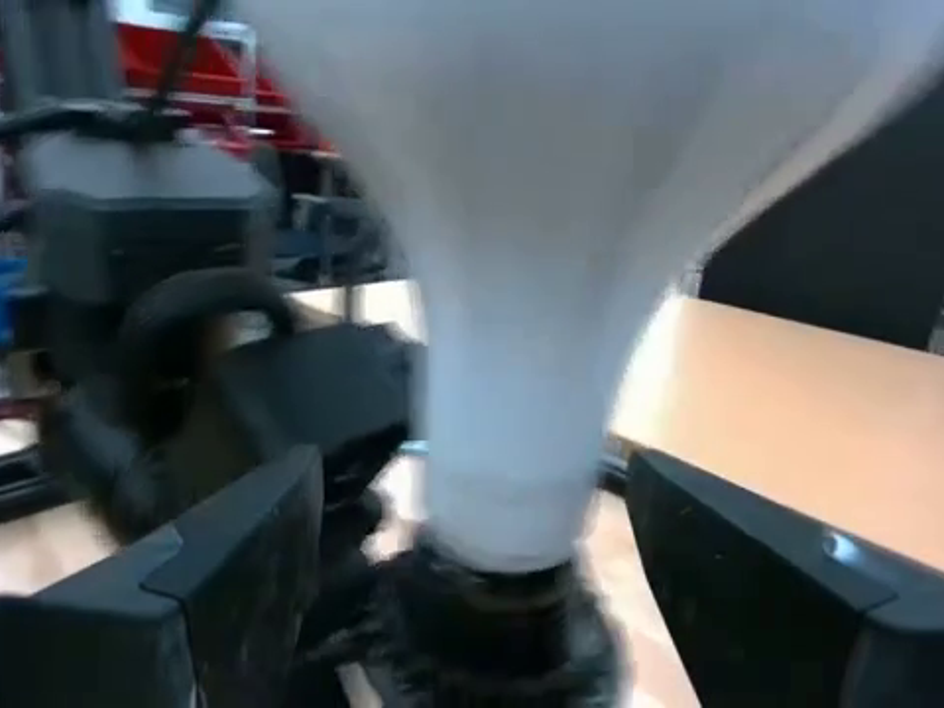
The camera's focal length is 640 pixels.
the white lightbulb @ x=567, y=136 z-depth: 7.3 cm
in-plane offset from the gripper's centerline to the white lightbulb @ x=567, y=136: 0.7 cm to the right, then 5.4 cm up
